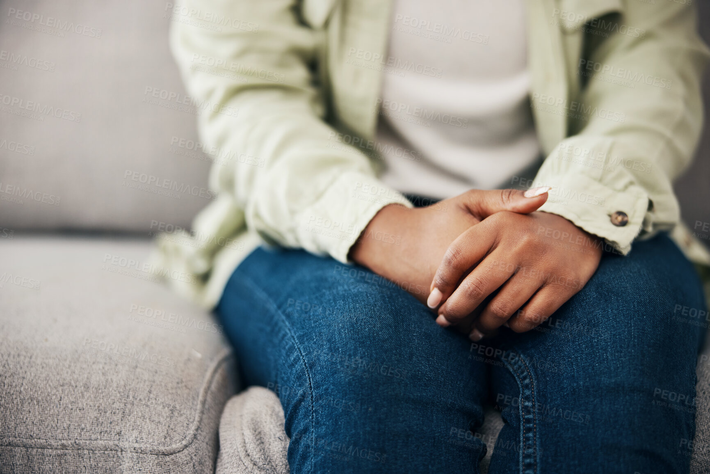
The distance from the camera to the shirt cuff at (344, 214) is 51.0 cm.
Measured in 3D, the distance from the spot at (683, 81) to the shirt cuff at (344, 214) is 46.6 cm.
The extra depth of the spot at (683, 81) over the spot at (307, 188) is 8.1 cm.
